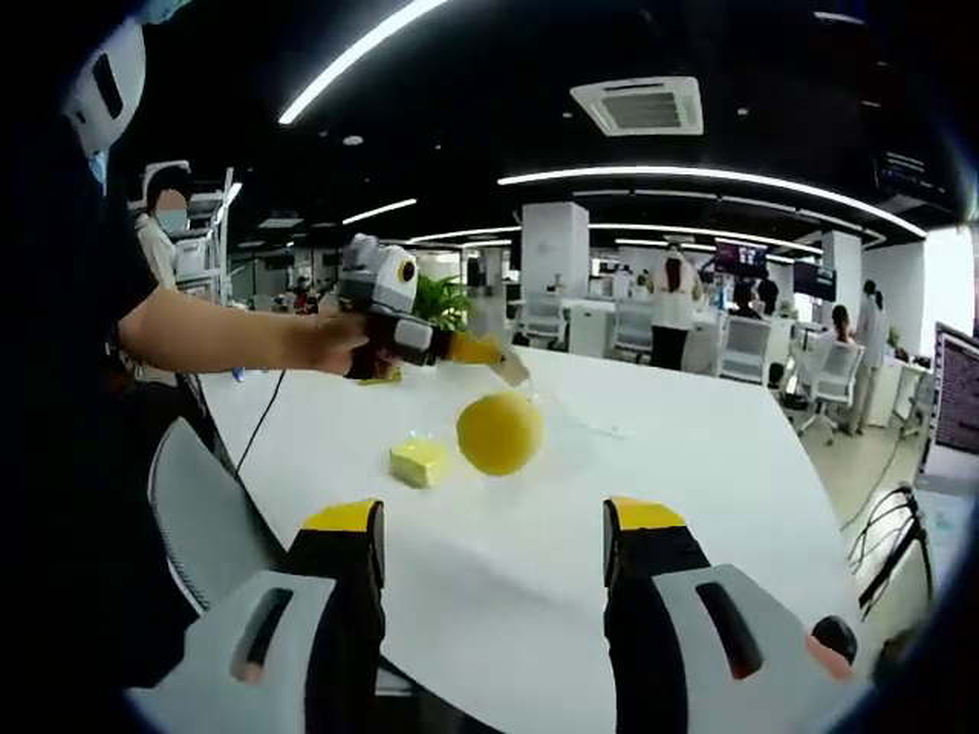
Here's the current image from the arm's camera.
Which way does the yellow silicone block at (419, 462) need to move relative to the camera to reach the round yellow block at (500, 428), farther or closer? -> Closer
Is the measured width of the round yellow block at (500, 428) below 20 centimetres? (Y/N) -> Y
